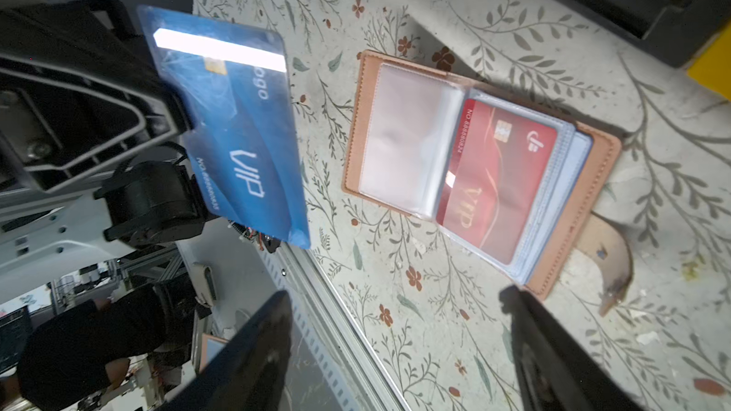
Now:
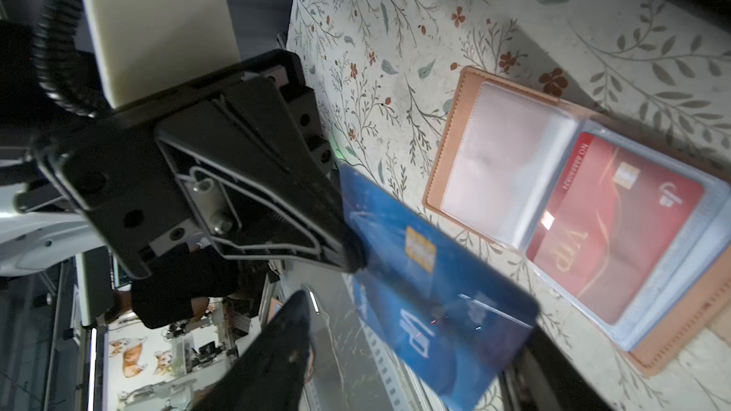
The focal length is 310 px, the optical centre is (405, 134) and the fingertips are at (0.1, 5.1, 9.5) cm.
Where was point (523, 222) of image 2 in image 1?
[431, 191]
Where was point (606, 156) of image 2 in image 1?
[486, 117]
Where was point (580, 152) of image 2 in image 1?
[467, 117]
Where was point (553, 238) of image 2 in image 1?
[455, 199]
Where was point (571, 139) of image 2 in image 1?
[460, 107]
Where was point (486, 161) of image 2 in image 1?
[393, 138]
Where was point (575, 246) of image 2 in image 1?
[473, 202]
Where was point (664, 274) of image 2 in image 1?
[539, 210]
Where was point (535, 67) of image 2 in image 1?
[427, 48]
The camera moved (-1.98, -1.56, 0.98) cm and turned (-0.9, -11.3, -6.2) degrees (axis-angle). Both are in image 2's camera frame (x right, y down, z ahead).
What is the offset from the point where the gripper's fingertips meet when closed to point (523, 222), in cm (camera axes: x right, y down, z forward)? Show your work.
Same point in image 1: (431, 191)
Lens distortion: small
Without the rotation = (431, 191) rotated by (0.9, 11.3, 6.2) degrees = (488, 194)
Parallax in x = 488 − 523 = -35 px
Pixels from centre = 488 − 405 = 83 px
Depth = (focal length × move right − pixels from centre × move ahead) ÷ parallax = (310 × (-1.98) − 83 × 0.98) ÷ (-35) = (-613.8 − 81.34) ÷ (-35) = -695.14 ÷ (-35) = 19.9 cm
Right of the camera ≈ 7.6 cm
Down from the camera ≈ 5.3 cm
Offset = (right, down, depth) − fingertips = (7.6, 5.3, 19.9) − (0.1, 5.1, 9.5) = (7.5, 0.2, 10.4) cm
Is that point where the fingertips would close? no
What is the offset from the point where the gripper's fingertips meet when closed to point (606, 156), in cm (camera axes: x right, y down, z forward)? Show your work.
Same point in image 1: (486, 117)
Lens distortion: small
Without the rotation = (486, 117) rotated by (0.9, 11.3, 6.2) degrees = (558, 124)
Parallax in x = 558 − 606 = -48 px
Pixels from centre = 558 − 405 = 153 px
Depth = (focal length × move right − pixels from centre × move ahead) ÷ parallax = (310 × (-1.98) − 153 × 0.98) ÷ (-48) = (-613.8 − 149.94) ÷ (-48) = -763.74 ÷ (-48) = 15.9 cm
Right of the camera = (x − centre x) × depth ÷ focal length = (606 − 405) × 15.9 ÷ 310 = 10.3 cm
Down from the camera = (y − centre y) × depth ÷ focal length = (156 − 134) × 15.9 ÷ 310 = 1.1 cm
Offset = (right, down, depth) − fingertips = (10.3, 1.1, 15.9) − (0.1, 5.1, 9.5) = (10.2, -4.0, 6.4) cm
Is that point where the fingertips would close? no
